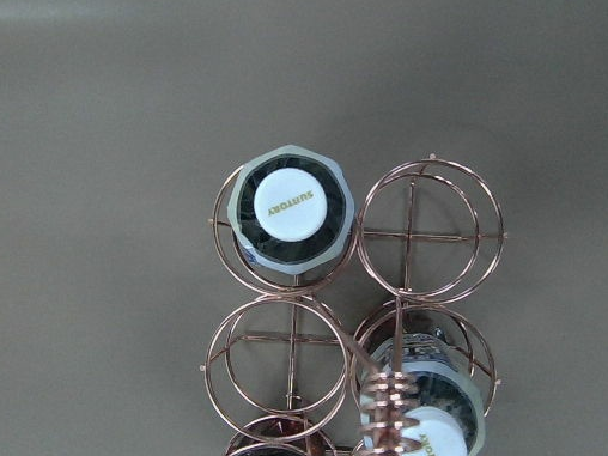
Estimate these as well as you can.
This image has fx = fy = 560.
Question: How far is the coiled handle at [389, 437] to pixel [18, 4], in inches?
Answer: 17.4 in

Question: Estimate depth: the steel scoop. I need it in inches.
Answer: I can't tell, because I don't see any steel scoop.

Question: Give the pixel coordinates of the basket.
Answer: [431, 236]

